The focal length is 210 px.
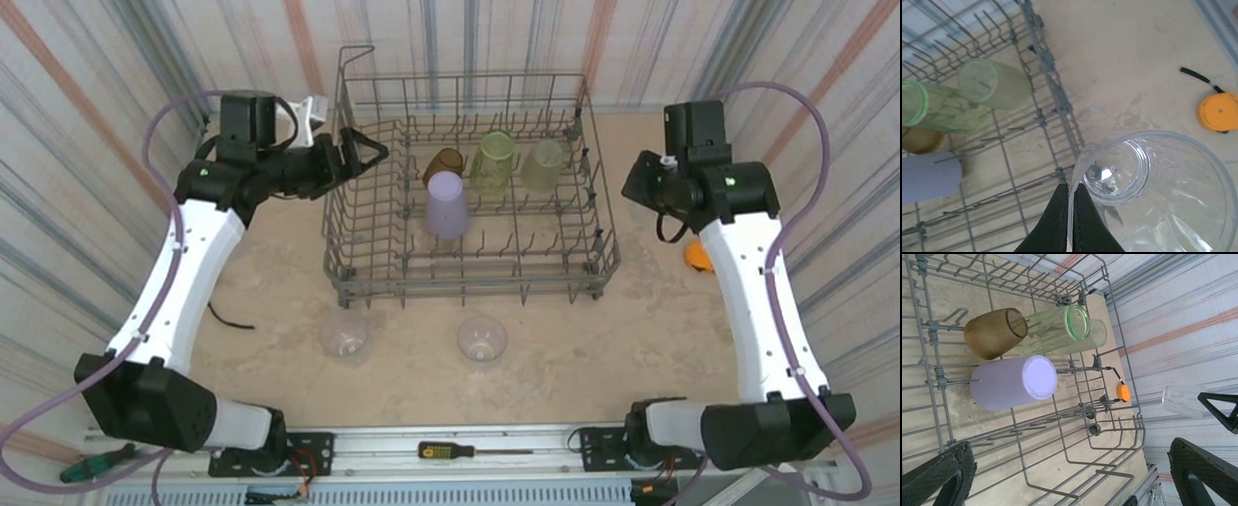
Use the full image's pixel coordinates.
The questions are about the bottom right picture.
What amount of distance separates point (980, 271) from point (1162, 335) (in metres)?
0.634

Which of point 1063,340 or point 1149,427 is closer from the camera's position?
point 1063,340

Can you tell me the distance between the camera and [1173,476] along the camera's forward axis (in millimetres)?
89

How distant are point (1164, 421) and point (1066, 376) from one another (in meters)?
0.466

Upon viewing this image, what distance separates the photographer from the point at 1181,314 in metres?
0.712

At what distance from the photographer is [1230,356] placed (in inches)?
24.94

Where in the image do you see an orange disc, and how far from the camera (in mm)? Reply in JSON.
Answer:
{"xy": [1123, 393], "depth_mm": 718}

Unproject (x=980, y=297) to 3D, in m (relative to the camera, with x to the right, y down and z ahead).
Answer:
(-0.182, -0.171, 0.425)

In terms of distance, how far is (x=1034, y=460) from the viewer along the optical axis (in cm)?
42.9

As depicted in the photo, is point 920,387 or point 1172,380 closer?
point 920,387

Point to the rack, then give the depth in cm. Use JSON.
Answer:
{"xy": [1093, 428], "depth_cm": 55.5}

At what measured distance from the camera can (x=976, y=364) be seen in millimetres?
386

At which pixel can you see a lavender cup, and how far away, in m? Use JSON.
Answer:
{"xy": [1012, 382], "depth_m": 0.260}

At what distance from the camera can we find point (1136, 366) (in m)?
0.839

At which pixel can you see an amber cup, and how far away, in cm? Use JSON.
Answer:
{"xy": [994, 334], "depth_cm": 30.2}

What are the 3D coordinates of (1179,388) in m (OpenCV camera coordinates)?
(0.244, 0.023, 0.445)

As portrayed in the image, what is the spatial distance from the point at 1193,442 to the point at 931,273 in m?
0.879

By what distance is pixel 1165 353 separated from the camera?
2.488ft

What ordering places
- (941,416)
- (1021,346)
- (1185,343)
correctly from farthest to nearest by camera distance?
(1185,343), (1021,346), (941,416)

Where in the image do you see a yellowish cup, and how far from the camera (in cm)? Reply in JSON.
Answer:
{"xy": [1095, 335], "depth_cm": 41.7}

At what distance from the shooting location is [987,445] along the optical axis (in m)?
0.354

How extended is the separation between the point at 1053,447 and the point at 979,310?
33.8 cm

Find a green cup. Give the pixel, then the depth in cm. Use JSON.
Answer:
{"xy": [1054, 331], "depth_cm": 33.9}
